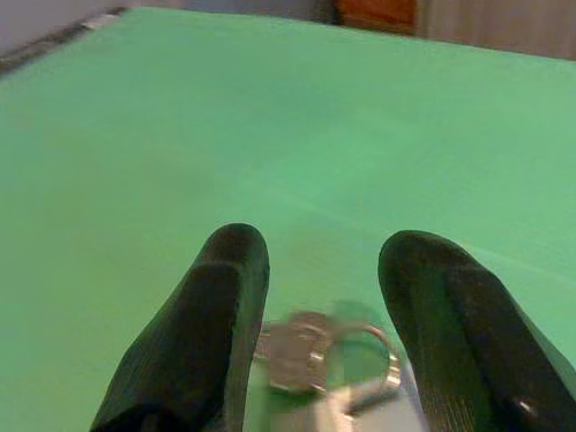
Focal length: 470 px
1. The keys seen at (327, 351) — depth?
0.151 m
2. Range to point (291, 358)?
0.151 m
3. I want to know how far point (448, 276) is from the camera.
0.077 m
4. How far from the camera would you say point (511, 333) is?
0.064 m
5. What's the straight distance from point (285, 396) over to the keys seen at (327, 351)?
0.019 m
